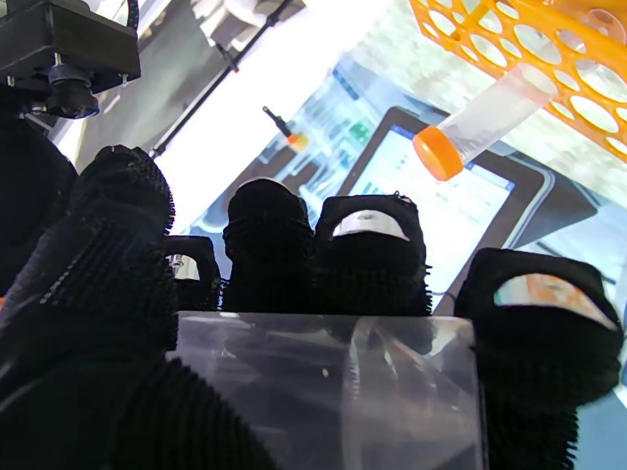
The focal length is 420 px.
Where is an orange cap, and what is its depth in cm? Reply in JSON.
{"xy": [436, 151], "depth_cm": 24.7}
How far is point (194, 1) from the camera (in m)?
2.248
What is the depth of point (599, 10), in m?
0.227
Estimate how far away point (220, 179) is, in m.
1.180
